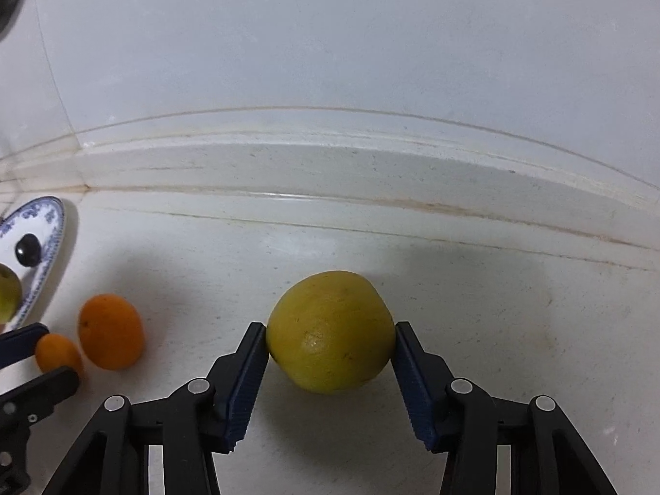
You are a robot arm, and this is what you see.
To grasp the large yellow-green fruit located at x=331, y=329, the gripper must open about four centimetres.
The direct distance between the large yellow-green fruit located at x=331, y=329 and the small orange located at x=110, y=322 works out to eleven centimetres.
